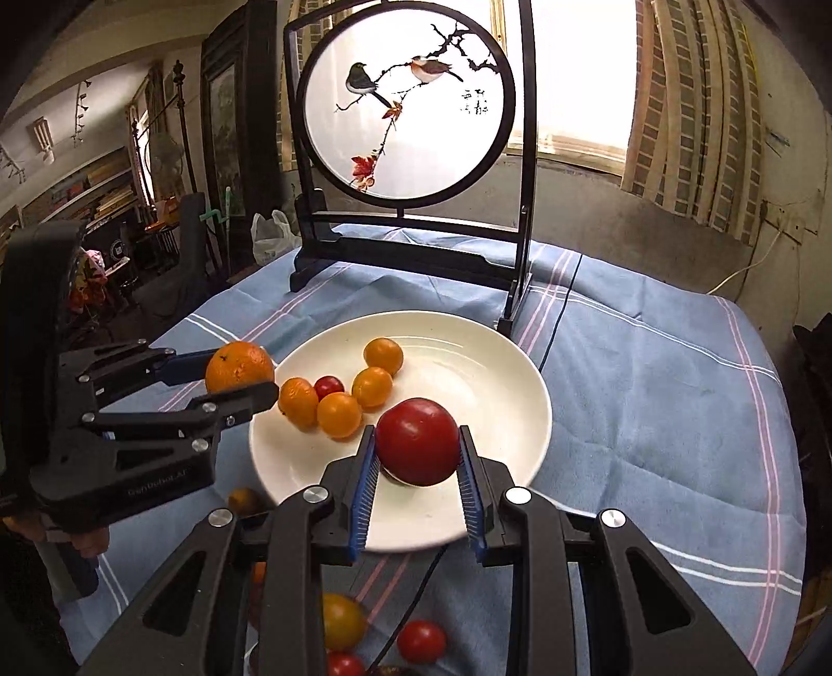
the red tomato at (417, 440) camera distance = 10.3 centimetres
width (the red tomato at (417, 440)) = 2.9 centimetres
